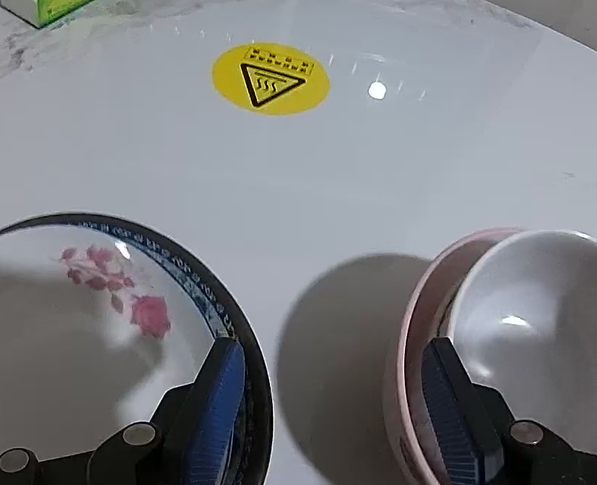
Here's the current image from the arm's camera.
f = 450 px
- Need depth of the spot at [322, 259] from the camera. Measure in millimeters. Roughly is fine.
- The spot at [322, 259] sits about 265 millimeters away.
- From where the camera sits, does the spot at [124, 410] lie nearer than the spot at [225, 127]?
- yes
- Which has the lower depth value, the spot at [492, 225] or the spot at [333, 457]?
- The spot at [333, 457] is closest.
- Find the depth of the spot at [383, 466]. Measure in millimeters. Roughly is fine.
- I'd estimate 206 millimeters.
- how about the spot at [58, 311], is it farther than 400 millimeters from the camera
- no
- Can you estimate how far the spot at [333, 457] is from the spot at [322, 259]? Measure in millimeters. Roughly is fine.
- 115 millimeters
